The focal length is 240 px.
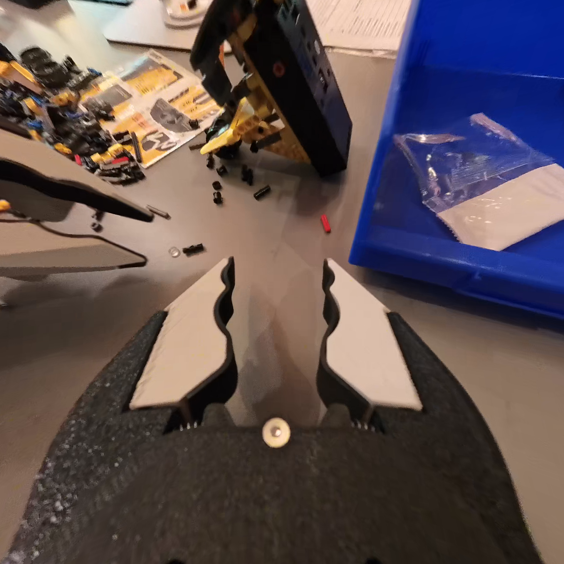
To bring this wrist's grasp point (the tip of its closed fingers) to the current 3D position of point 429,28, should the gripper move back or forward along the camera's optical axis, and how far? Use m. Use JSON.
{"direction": "forward", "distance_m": 0.088}

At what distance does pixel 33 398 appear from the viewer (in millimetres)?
159

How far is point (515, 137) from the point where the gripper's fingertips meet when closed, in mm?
241

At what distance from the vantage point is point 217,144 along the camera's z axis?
0.644ft

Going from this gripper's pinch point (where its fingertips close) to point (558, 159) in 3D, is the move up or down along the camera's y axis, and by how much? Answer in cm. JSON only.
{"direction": "up", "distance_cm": 9.0}

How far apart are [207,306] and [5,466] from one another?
0.591 feet

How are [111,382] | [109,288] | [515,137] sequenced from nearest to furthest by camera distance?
[111,382] → [109,288] → [515,137]

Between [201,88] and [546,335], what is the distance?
0.398 metres

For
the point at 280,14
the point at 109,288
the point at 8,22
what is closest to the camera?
the point at 280,14

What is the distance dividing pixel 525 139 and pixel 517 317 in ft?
0.571

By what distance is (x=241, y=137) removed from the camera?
0.205 m

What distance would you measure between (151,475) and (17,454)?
7.29 inches

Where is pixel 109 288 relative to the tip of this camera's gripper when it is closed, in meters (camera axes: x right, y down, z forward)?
(-0.137, 0.020, 0.035)

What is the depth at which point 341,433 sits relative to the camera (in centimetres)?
5.2

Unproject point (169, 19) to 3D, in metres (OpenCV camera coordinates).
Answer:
(-0.161, -0.373, 0.337)

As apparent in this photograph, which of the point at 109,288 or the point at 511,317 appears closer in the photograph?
the point at 511,317

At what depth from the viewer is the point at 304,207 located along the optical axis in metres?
0.205

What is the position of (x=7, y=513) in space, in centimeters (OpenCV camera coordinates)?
(-15.7, 13.2, 13.5)

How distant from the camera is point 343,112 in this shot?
196 mm

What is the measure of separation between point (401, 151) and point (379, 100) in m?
0.083

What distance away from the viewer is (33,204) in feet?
0.481

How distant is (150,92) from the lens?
0.287 meters

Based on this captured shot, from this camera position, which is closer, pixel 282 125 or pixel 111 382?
pixel 111 382

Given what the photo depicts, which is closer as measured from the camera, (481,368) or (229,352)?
(229,352)

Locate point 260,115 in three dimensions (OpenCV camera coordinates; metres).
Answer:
(-0.016, -0.121, 0.172)

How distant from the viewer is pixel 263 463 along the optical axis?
1.86 inches

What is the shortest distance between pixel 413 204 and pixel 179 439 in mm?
216
